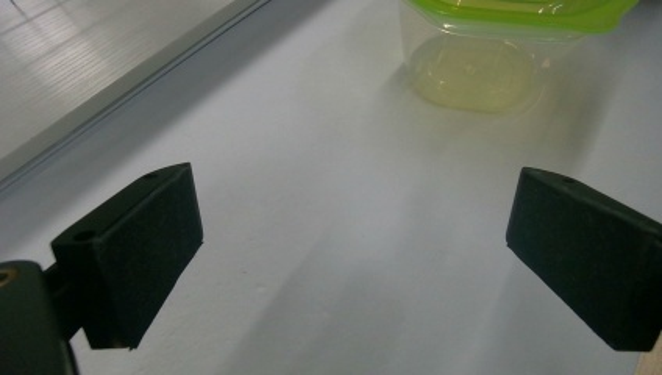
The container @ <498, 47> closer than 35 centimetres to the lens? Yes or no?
yes
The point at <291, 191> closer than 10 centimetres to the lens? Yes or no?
no
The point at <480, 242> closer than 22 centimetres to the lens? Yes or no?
yes
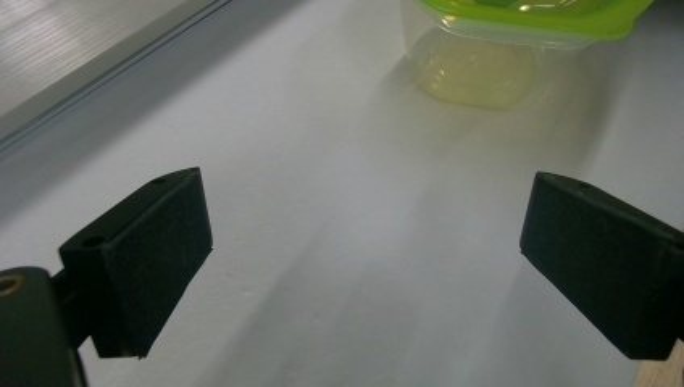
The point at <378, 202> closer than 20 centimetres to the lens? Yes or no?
yes
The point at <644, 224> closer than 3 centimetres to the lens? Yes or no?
no
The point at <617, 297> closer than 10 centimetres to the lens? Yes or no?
yes
